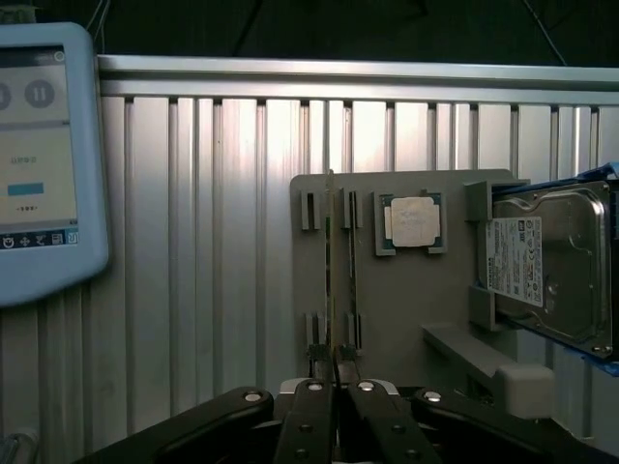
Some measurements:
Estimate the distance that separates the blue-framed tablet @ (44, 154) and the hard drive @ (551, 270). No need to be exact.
39 cm
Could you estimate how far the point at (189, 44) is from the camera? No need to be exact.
115 cm
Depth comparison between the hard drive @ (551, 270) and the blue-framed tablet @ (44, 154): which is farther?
The blue-framed tablet
